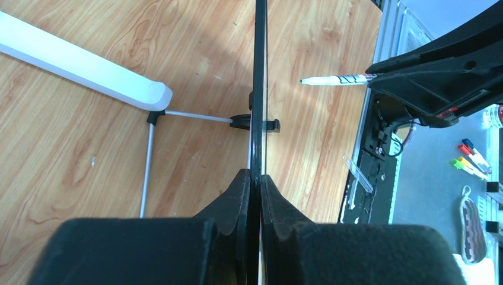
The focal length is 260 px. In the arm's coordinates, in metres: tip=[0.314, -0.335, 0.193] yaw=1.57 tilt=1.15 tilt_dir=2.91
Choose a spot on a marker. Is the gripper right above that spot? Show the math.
Marker: pixel (353, 79)
Where the gripper would land: (186, 188)
Gap right in the image ≈ 0.129 m
Gap up in the image ≈ 0.110 m
Image right, in the arm's axes = (cos(yaw), sin(yaw)) = (cos(1.57), sin(1.57)) = (0.001, 1.000)
Image up, in the arm's axes = (-sin(yaw), cos(yaw)) = (-1.000, 0.001)
Move = gap right × image right + gap up × image up = 0.129 × (0.001, 1.000) + 0.110 × (-1.000, 0.001) = (-0.110, 0.129) m
Goal = tip + move = (0.314, -0.335) + (-0.110, 0.129) = (0.204, -0.206) m
Distance to move = √((-0.110)² + 0.129²) = 0.170 m
Lined up (within 0.02 m)? 0.170 ≥ 0.02, so no
